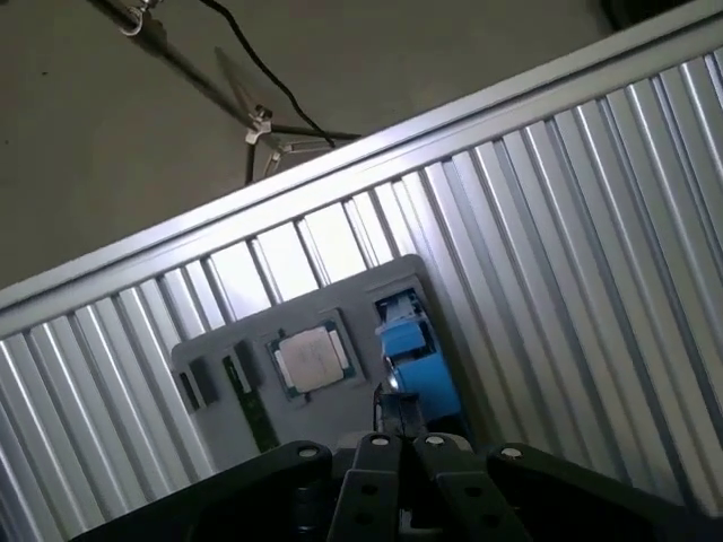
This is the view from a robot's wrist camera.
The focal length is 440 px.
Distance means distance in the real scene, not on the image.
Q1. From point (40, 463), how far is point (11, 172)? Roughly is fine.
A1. 111 cm

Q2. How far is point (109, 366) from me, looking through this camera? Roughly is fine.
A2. 35 cm

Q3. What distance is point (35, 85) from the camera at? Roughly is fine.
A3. 113 cm

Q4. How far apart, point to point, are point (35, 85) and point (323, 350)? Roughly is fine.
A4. 128 cm

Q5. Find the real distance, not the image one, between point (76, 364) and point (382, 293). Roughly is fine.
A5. 25 cm

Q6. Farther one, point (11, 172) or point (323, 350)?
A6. point (11, 172)

